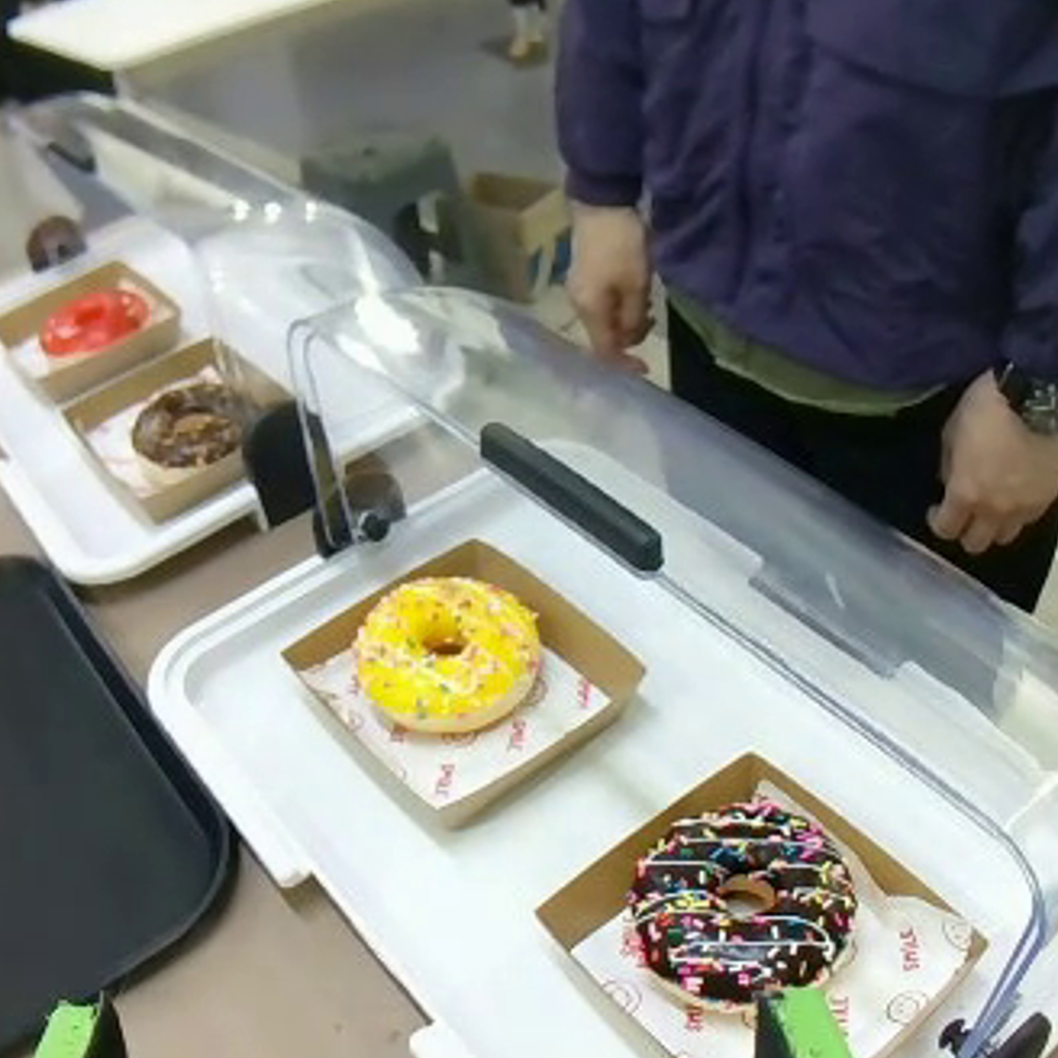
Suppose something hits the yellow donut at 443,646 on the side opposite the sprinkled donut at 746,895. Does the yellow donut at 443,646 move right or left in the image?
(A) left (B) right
(B)
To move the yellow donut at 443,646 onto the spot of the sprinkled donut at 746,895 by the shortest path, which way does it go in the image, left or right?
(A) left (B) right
(B)
